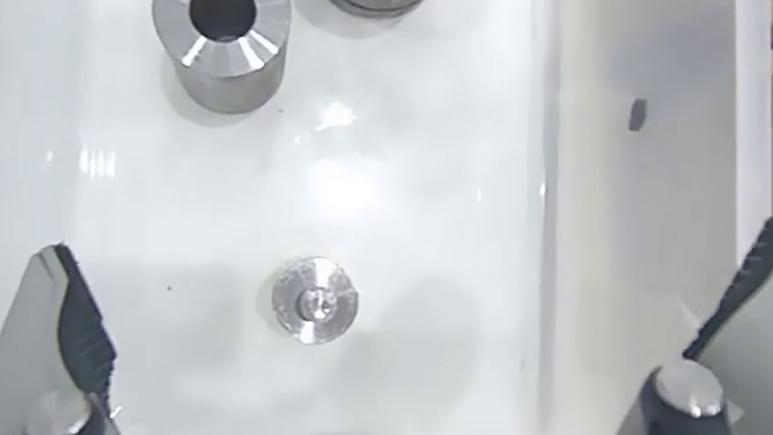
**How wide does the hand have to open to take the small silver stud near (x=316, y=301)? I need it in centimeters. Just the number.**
2.9

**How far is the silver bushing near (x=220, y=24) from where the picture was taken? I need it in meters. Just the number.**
0.184

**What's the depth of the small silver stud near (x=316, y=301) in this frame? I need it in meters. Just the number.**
0.227

